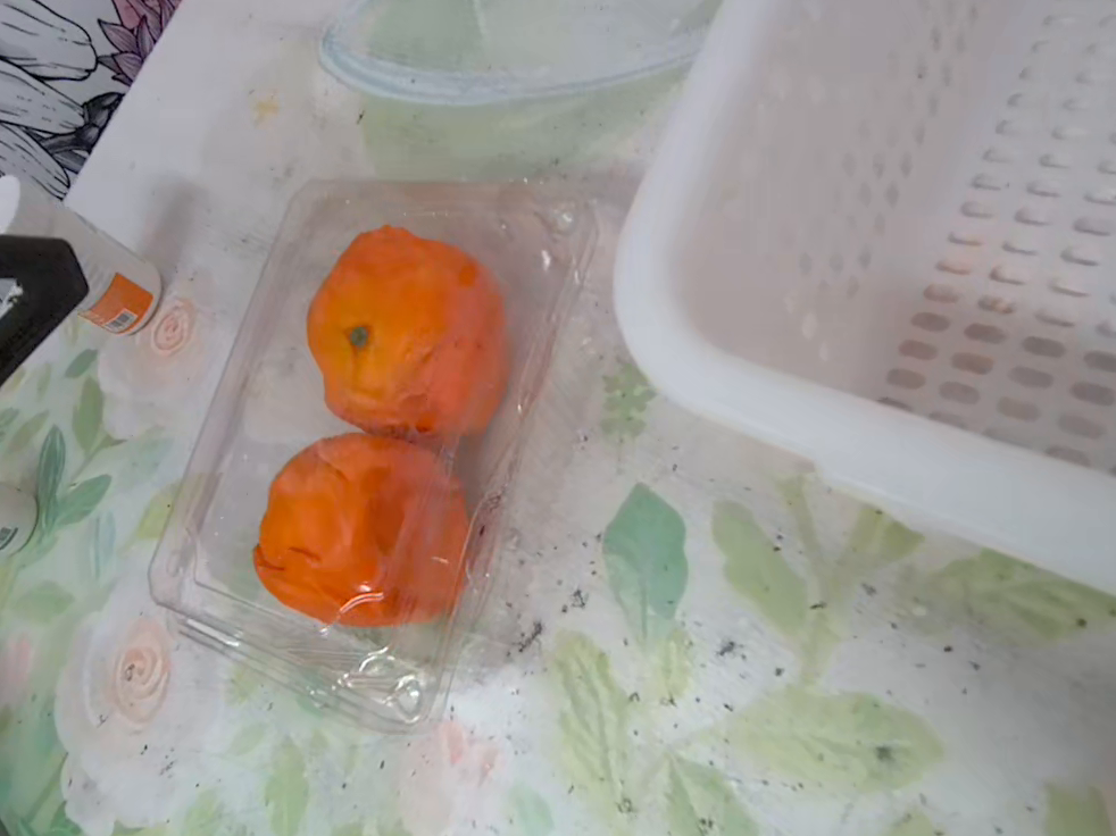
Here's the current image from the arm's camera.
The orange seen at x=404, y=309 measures 7.8 cm across.
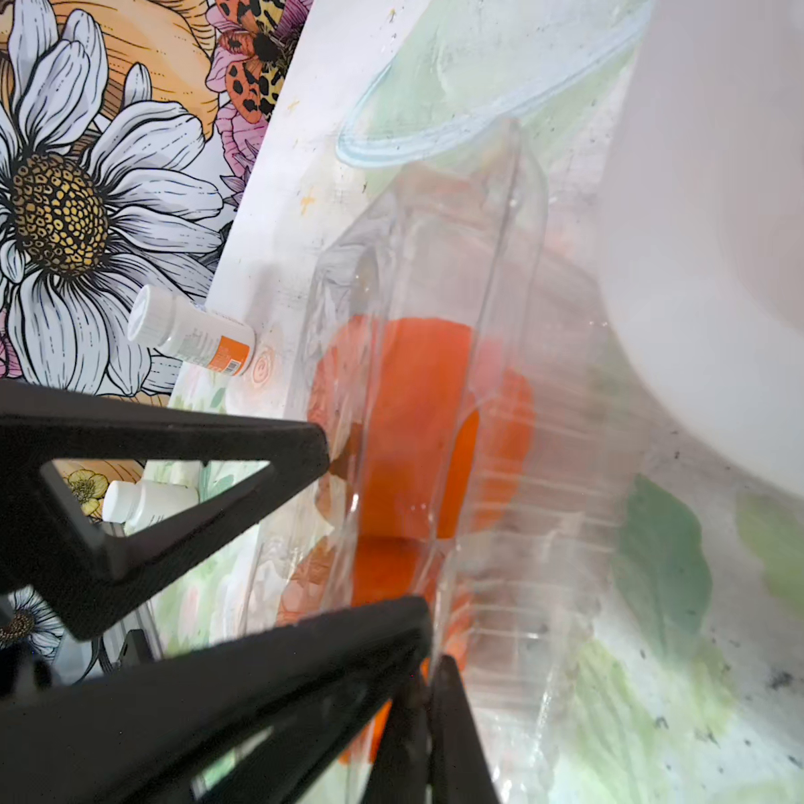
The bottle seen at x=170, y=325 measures 3.7 cm across.
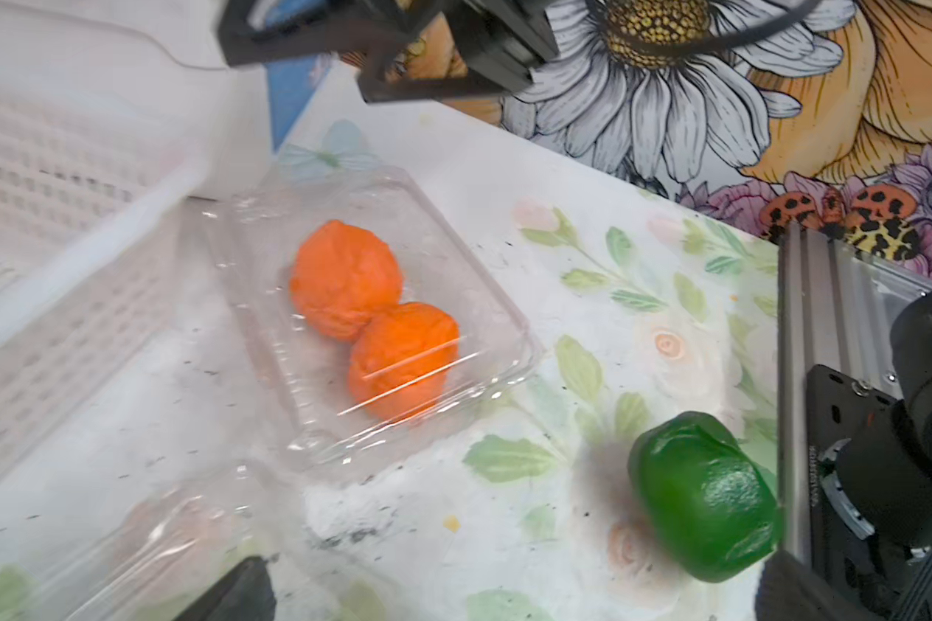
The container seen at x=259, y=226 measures 16.6 cm across.
